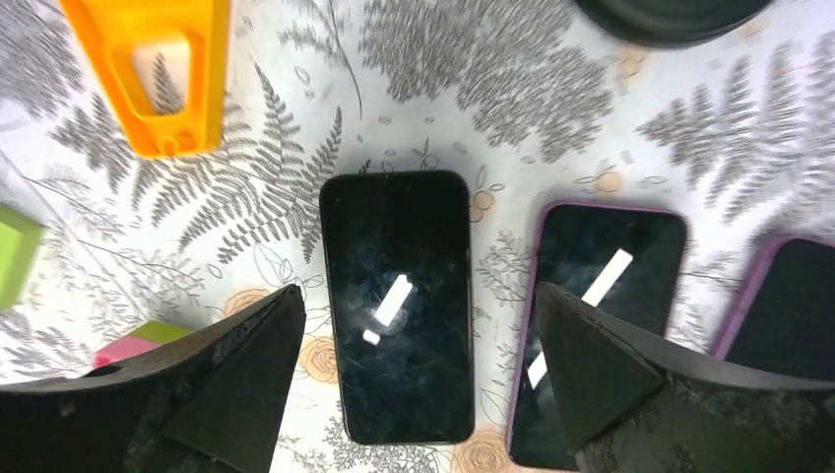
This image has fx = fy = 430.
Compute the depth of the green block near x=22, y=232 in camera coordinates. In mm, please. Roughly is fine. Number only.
210
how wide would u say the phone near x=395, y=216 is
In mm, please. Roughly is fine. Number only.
69
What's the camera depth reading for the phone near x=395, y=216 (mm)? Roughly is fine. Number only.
203
